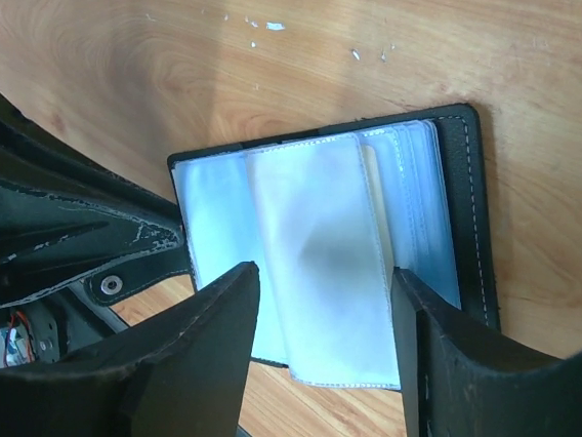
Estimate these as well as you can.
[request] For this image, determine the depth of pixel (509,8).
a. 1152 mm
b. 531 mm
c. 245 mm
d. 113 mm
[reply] d.
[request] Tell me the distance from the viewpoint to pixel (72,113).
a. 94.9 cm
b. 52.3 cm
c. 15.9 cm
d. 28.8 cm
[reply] d.
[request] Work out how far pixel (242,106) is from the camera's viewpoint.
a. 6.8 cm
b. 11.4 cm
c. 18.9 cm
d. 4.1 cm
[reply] c.
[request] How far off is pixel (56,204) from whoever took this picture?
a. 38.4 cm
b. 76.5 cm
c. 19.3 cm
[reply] c.
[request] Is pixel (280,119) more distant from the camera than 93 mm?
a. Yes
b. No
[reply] a.
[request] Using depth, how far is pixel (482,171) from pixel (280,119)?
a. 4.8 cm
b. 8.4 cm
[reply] b.
